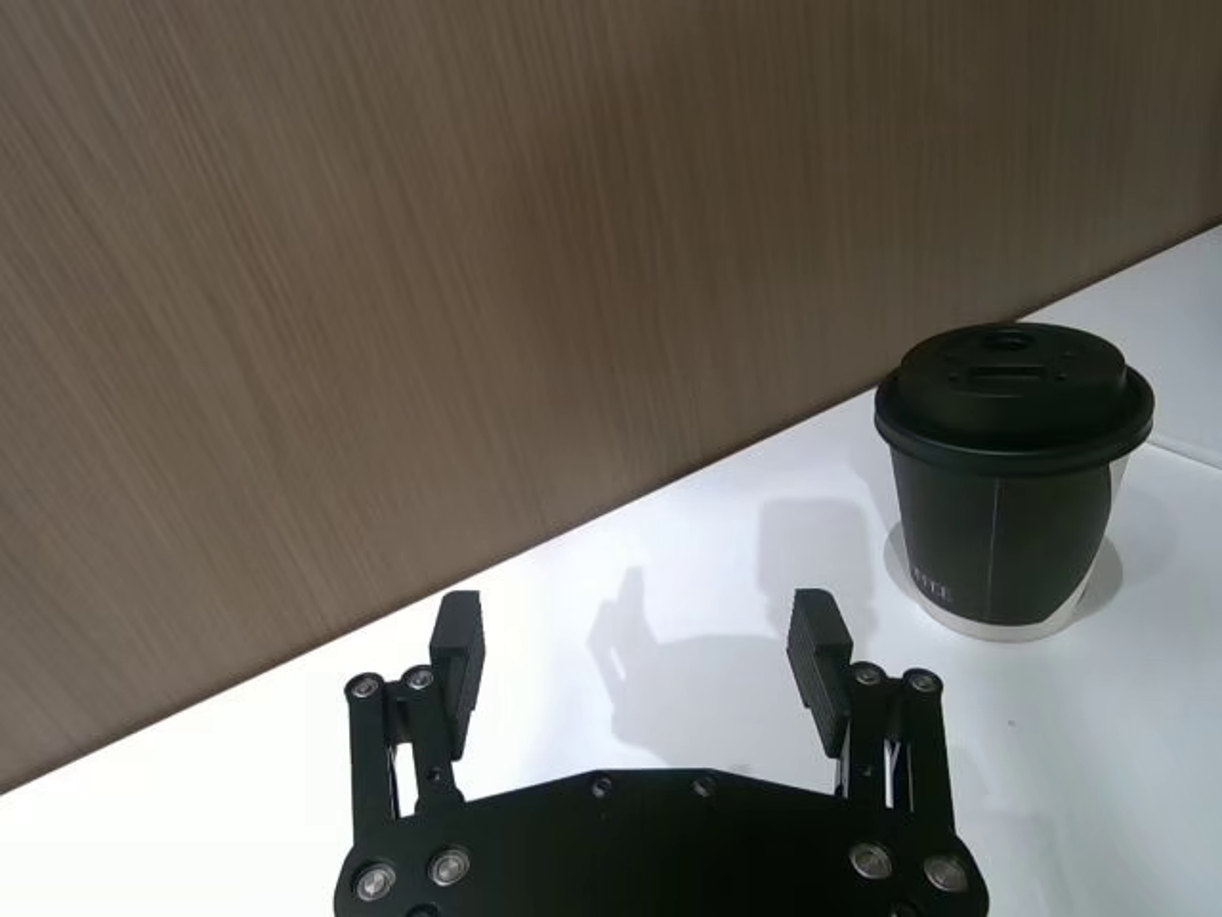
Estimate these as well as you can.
Input: is the cup near (1012,490) thinner than 5 cm across
Output: No
